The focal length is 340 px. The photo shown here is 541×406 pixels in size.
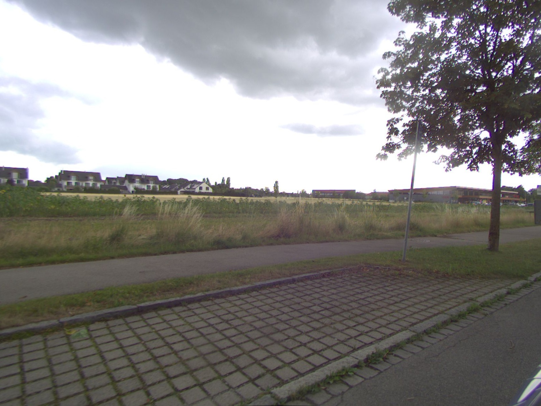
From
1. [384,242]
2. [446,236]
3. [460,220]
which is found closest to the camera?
[384,242]

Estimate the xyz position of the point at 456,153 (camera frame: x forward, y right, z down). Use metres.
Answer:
(10.33, 5.82, -1.50)

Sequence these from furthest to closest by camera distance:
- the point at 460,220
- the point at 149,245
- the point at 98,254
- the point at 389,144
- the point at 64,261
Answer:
the point at 460,220, the point at 389,144, the point at 149,245, the point at 98,254, the point at 64,261

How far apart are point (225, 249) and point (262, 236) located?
1968 mm

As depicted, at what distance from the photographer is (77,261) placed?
656cm

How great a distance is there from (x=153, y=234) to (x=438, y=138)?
28.3 ft

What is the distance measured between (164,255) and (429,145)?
7.11 m

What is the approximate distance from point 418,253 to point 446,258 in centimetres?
64

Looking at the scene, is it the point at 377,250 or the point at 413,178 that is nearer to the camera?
the point at 413,178

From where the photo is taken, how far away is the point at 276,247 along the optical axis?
8646 millimetres

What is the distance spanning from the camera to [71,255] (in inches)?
270

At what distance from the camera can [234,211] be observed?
24.2 meters

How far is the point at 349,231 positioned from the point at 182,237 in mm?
6582

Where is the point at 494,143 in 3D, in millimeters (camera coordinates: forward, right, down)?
(8556, 5839, -1493)

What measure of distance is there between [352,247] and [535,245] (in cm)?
583

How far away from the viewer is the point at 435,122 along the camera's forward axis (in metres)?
8.38

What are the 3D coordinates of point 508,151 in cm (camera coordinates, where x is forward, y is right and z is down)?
(1007, 730, -151)

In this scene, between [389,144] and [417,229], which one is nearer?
[389,144]

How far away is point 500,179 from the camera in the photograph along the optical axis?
862 cm

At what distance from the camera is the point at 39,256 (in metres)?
6.77

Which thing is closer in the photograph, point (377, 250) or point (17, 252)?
point (17, 252)

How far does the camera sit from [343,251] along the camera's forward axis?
8.01 m

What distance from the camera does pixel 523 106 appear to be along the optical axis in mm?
7164
